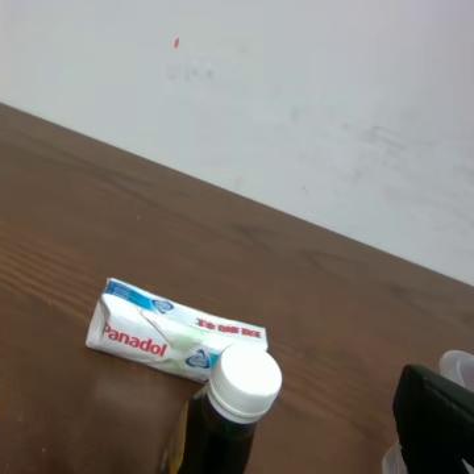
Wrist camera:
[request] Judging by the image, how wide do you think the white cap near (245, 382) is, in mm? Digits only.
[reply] 28
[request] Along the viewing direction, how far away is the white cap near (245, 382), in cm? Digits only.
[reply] 18.3
